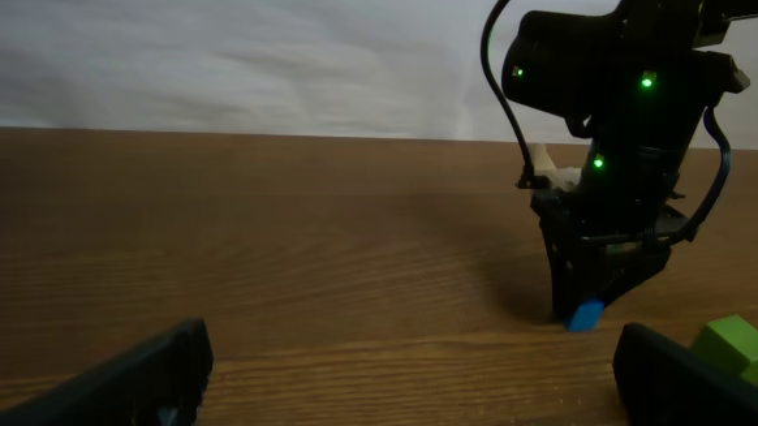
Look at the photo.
Compared with the jaws, the green cube @ <737, 345> is off to the right.
The green cube @ <737, 345> appears at a camera distance of 24.9 cm.
